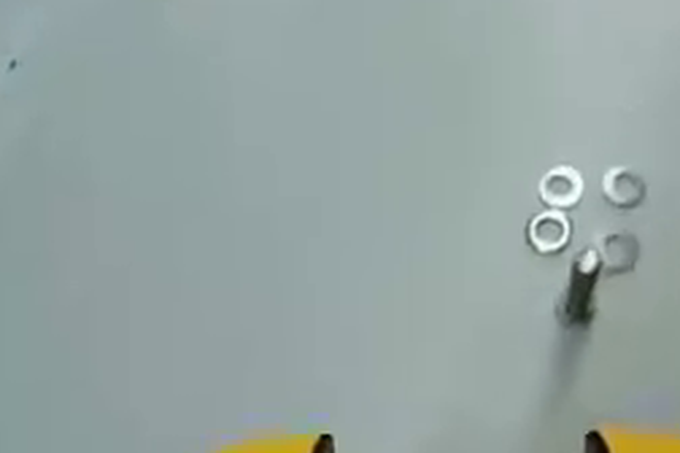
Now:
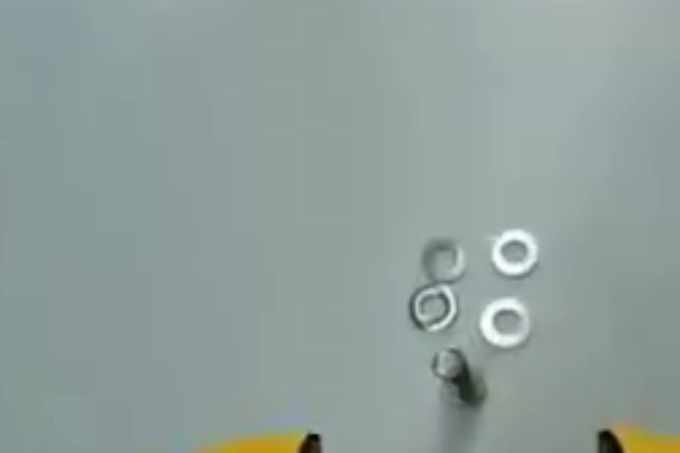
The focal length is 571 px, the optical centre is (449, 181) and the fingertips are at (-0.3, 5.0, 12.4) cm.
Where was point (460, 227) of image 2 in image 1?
[571, 161]
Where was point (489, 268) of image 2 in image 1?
[601, 197]
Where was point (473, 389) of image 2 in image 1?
[585, 306]
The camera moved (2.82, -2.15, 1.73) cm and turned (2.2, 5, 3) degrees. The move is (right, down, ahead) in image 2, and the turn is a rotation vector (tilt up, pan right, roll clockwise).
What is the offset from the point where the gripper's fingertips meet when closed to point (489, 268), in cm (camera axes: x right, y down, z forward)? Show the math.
Match in image 1: (601, 197)
Lens distortion: small
Corrected for the turn = (601, 197) rotated by (-2.2, -5, -3) degrees = (550, 212)
Parallax in x = 550 - 489 = 61 px
Pixels from centre = 550 - 449 = 101 px
Depth = (focal length × move right - pixels from centre × move ahead) / parallax = (571 × 2.82 - 101 × 1.73) / 61 = (1610.22 - 174.73) / 61 = 1435.49 / 61 = 23.5 cm
Right of the camera = (x - centre x) × depth / focal length = (489 - 449) × 23.5 / 571 = 1.6 cm
Down from the camera = (y - centre y) × depth / focal length = (268 - 181) × 23.5 / 571 = 3.6 cm
Offset = (right, down, depth) - fingertips = (1.6, 3.6, 23.5) - (-0.3, 5.0, 12.4) = (1.9, -1.4, 11.1) cm
Would the fingertips close on that exact spot? no
